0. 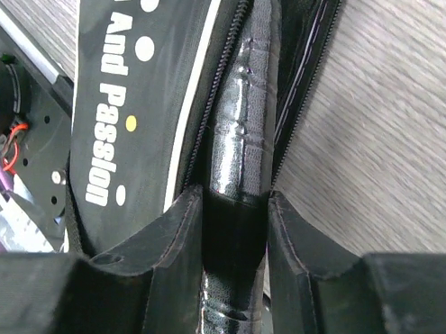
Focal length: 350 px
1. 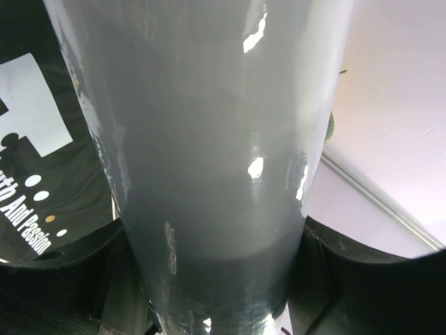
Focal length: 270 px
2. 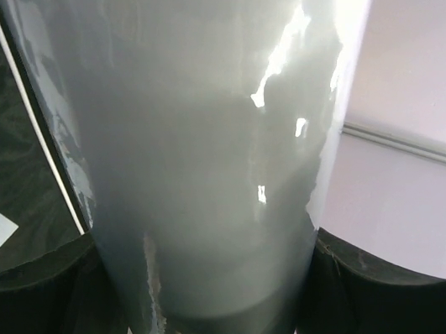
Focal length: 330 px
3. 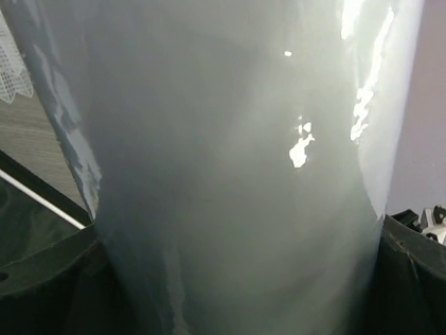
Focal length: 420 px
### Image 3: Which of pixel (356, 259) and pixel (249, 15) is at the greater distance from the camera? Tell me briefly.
Pixel (356, 259) is deeper.

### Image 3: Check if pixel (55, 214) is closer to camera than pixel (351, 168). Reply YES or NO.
NO

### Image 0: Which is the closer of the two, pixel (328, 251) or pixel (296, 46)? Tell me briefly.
That's pixel (328, 251).

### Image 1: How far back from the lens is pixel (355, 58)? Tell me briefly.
Estimated at 26.2 in.

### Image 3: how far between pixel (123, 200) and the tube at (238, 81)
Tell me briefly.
About 1.3 in, straight-line.

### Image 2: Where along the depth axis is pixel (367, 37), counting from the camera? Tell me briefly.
About 27.6 in from the camera.

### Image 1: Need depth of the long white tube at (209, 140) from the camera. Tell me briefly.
Looks like 2.3 in.

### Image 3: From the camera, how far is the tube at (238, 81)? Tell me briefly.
That's 2.3 in.

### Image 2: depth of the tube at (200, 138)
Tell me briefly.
I'd estimate 2.3 in.

